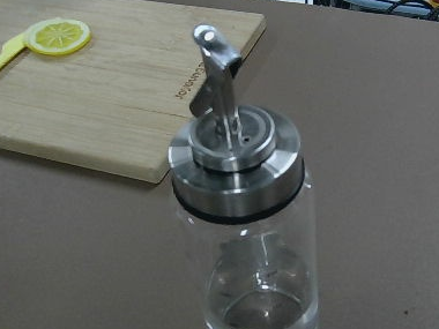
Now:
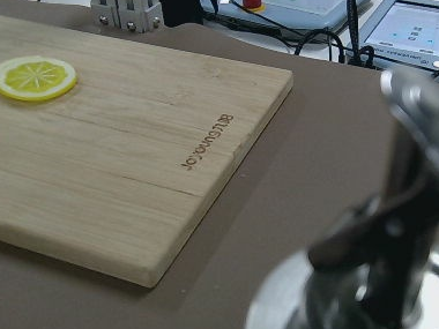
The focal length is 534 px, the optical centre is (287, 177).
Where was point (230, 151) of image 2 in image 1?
hidden
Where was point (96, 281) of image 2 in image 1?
[118, 181]
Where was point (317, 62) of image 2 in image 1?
[287, 5]
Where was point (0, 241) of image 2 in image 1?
[48, 160]
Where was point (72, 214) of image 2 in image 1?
[97, 136]
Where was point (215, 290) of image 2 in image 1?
hidden
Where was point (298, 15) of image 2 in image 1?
out of view
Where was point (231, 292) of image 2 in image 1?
hidden
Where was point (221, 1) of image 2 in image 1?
out of view
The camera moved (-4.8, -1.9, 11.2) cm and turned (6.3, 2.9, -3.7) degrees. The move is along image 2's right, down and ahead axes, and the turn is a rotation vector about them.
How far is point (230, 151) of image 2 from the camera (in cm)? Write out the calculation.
In image 1: hidden, so can't triangulate
Estimated depth ≈ 37.2 cm
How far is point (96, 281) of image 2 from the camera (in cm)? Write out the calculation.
In image 1: (118, 181)
Lens distortion: small
Corrected for the turn = (118, 181) rotated by (-6.3, -2.9, 3.7) degrees = (85, 228)
Parallax in y = 228 - 281 = -53 px
Pixels from centre = 228 - 177 = 51 px
Depth = (focal length * move down - pixels from centre * move ahead) / parallax = (534 * (-1.9) - 51 * 11.2) / (-53) = (-1014.6 - 571.2) / (-53) = -1585.8 / (-53) = 29.9 cm
